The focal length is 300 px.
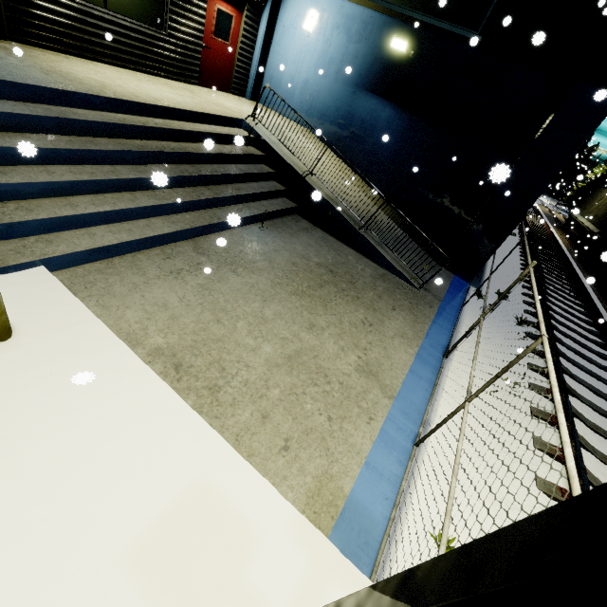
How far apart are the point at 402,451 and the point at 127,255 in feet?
15.9

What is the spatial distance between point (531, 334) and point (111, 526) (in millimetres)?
8909

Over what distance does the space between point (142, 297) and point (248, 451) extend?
2.54 m

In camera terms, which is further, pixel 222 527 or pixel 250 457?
pixel 250 457

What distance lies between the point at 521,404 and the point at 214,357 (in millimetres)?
5269

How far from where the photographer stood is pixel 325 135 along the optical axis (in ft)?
35.4

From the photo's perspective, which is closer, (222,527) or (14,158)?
(222,527)

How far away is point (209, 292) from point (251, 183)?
413 centimetres

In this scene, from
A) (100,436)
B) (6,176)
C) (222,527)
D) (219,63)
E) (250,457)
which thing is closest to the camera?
(222,527)

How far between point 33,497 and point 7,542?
0.87ft

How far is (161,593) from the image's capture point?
2064 mm

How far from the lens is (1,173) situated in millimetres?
3994

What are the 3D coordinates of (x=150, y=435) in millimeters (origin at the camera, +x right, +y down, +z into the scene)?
(-1401, 1210, 2775)

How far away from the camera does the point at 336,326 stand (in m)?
5.22

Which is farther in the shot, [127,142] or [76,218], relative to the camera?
[127,142]

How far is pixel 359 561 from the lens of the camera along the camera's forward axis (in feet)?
8.94

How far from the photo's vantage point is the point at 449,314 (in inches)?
279

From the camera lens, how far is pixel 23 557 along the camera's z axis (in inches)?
77.8

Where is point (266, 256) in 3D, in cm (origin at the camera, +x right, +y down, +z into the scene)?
(-74, -96, 619)

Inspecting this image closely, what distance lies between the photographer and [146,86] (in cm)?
716

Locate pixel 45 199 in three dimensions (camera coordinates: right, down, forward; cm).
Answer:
(-364, -147, 429)

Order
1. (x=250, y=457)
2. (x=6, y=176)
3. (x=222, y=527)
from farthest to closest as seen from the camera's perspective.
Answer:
(x=6, y=176) → (x=250, y=457) → (x=222, y=527)

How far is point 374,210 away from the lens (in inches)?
369
